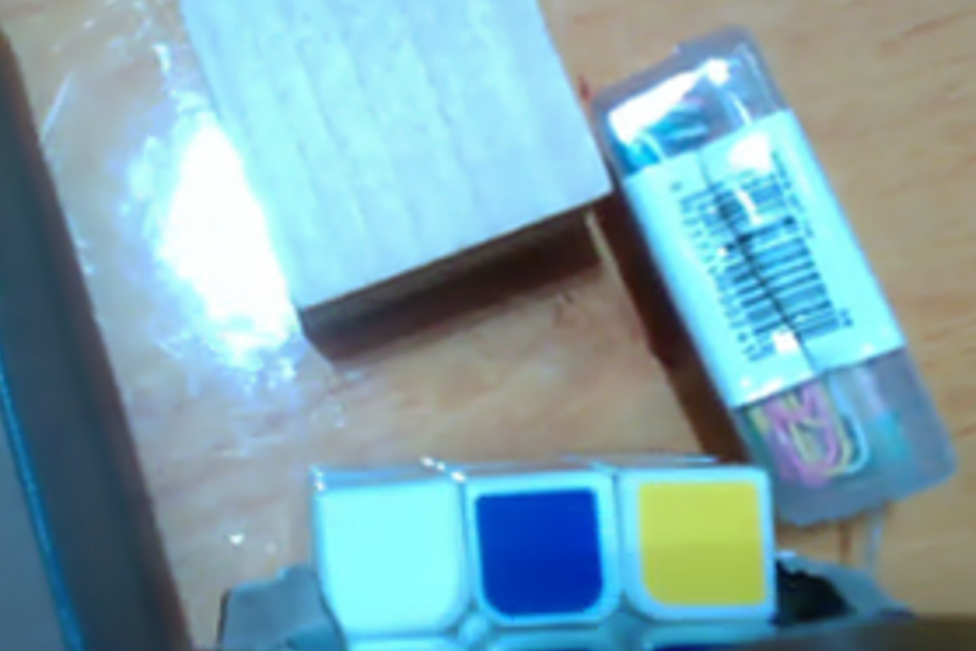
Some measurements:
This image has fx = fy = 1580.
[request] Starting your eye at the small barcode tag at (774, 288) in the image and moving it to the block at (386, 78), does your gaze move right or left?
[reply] left
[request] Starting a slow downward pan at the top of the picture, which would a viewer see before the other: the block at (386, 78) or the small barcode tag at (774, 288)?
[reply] the block
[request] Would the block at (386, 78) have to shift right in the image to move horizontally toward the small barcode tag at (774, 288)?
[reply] yes
